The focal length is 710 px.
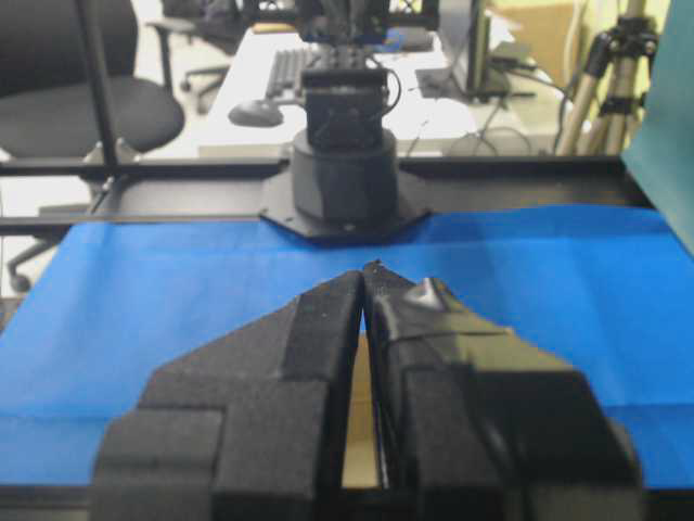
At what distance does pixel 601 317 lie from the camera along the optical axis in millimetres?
660

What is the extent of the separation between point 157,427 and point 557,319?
2.030 feet

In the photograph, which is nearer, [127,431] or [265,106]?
[127,431]

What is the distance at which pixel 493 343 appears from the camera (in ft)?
0.34

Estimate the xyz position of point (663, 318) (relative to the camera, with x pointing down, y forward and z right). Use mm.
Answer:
(45, 657, 299)

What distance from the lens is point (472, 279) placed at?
718 mm

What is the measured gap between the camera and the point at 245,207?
863mm

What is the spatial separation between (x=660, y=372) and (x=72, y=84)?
81.58 inches

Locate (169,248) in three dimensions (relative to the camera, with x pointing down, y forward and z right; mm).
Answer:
(-25, 780, -192)

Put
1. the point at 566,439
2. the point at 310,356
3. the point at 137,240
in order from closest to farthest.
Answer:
the point at 566,439 → the point at 310,356 → the point at 137,240

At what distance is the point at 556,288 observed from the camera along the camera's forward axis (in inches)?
27.66

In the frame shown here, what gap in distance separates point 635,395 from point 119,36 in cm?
201.4

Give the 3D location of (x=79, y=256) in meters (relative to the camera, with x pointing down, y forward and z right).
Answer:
(-0.015, 0.768, -0.287)

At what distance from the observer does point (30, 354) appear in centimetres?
62.1

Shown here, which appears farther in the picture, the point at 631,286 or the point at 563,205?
the point at 563,205

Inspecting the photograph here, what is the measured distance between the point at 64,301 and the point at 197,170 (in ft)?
1.02

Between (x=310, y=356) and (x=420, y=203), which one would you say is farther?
(x=420, y=203)

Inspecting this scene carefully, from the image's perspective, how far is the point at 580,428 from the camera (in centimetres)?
7.9

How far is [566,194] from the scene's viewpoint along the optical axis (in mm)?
887

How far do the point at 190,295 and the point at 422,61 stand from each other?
48.60 inches

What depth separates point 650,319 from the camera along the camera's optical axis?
2.151ft

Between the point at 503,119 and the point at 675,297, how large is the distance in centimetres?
81.2

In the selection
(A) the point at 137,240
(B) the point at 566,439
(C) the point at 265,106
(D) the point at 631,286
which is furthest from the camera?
(C) the point at 265,106
